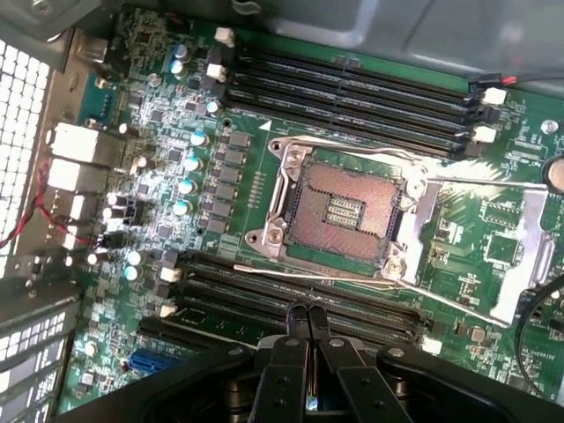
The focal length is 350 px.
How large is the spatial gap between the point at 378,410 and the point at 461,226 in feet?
0.503

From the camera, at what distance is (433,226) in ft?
0.649

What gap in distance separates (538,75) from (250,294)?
0.192m

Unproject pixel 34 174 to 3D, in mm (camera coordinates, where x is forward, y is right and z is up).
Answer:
(179, -129, 22)

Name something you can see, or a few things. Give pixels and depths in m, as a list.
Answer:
- motherboard [265,176]: 0.205 m

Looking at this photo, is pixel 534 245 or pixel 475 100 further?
pixel 475 100

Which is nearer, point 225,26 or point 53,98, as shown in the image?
point 53,98

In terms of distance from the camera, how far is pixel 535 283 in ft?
0.438

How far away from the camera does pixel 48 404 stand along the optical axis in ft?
0.688

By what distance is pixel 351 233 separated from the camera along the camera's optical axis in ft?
0.655

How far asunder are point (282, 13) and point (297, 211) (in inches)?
4.31

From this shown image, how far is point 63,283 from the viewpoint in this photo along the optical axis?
21.1 cm

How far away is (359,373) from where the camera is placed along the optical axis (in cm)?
8.8

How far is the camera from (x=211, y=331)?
0.187 metres

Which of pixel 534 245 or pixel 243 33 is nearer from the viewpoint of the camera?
pixel 534 245

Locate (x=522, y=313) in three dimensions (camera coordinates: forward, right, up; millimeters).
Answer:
(180, 126, -51)

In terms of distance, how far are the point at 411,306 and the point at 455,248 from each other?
41 millimetres

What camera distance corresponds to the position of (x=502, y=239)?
0.638ft
